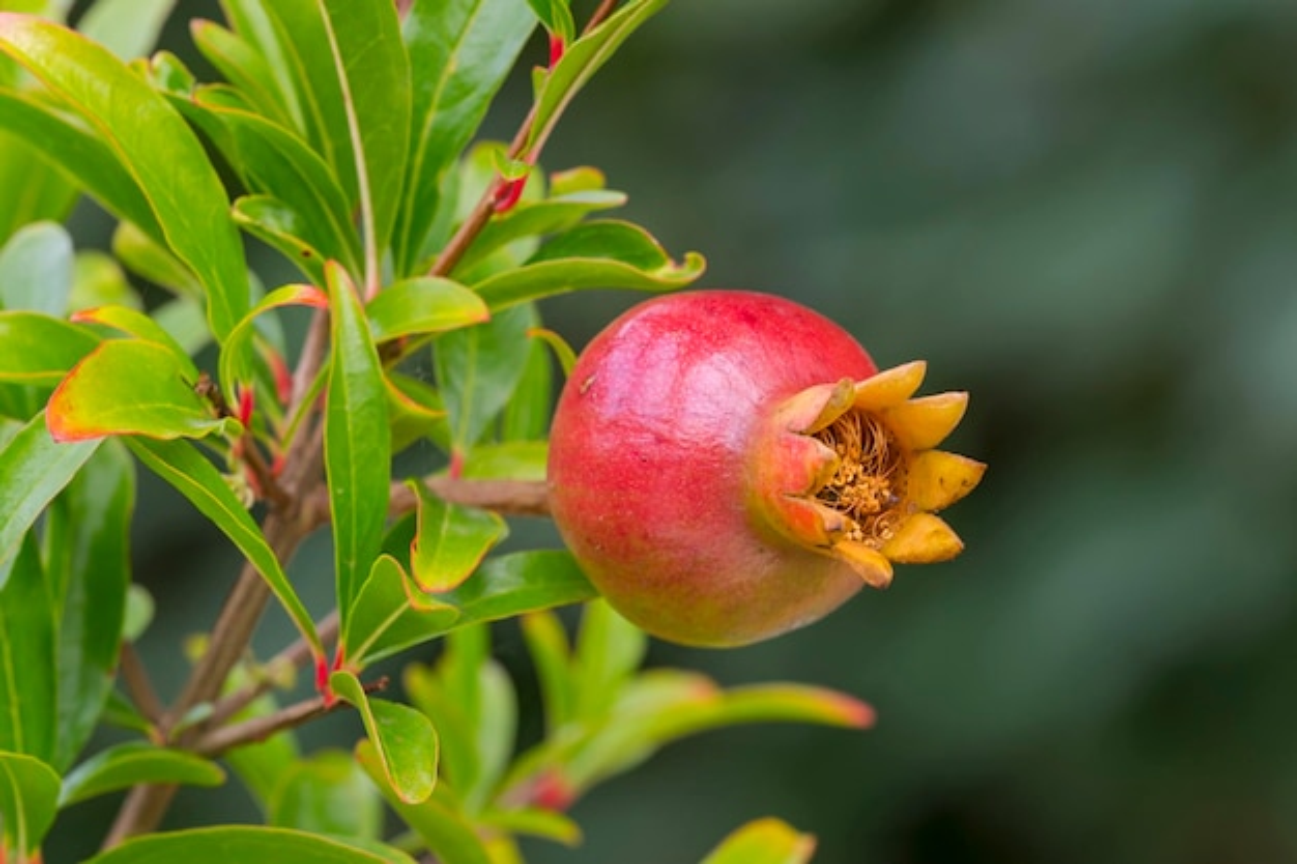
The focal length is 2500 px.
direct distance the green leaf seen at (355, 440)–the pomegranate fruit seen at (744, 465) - 2.3 in
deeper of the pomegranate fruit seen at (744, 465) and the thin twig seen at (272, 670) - the thin twig
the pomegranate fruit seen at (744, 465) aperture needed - 2.0 in
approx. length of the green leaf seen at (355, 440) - 2.0 in
